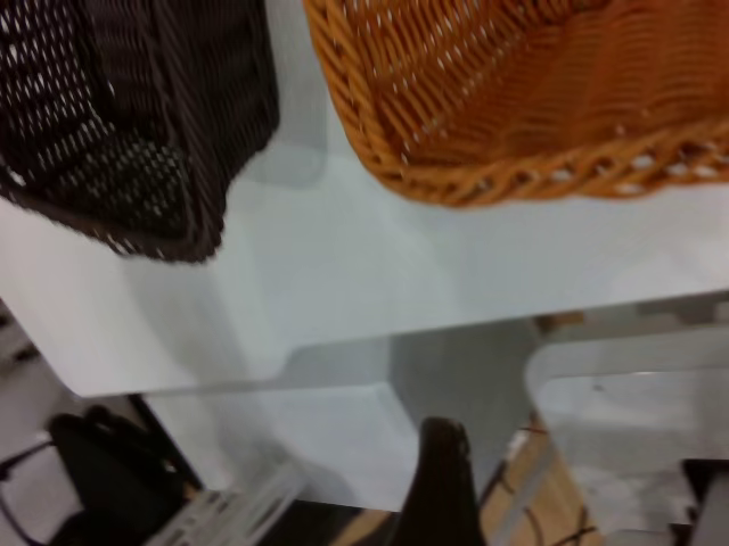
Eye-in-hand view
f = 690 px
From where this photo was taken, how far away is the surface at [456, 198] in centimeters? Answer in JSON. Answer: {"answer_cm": 26.7}
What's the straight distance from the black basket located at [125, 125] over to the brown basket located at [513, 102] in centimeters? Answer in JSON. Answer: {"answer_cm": 34.2}
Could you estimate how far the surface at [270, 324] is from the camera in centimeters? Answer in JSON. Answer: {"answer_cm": 57.1}
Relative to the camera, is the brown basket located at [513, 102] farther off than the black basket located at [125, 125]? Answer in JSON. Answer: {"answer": false}
